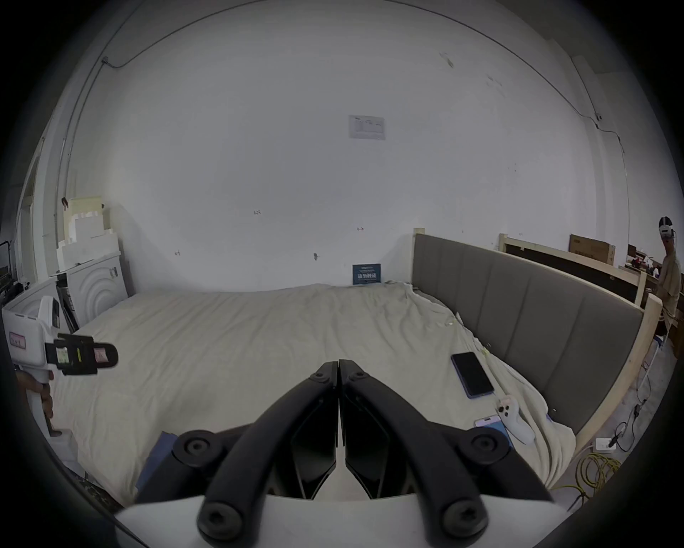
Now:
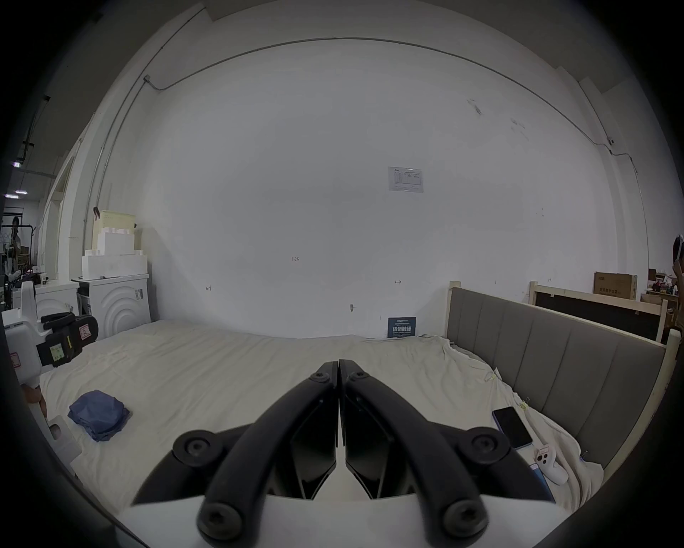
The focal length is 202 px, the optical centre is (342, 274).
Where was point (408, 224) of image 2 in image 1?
[369, 172]
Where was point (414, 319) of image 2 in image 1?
[378, 266]
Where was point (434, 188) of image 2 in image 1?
[398, 136]
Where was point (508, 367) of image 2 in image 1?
[468, 311]
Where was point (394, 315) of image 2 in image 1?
[358, 262]
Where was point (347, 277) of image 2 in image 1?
[309, 226]
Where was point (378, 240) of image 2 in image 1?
[338, 188]
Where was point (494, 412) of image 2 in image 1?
[453, 356]
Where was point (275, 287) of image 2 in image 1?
[240, 243]
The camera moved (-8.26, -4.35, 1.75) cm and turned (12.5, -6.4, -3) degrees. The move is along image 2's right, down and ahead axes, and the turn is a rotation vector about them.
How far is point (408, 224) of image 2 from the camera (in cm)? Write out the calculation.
In image 1: (369, 172)
Lens distortion: too large to triangulate
Depth by eye: about 115.2 cm
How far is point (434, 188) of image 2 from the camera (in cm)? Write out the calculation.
In image 1: (398, 136)
Lens distortion: too large to triangulate
Depth by eye: about 113.0 cm
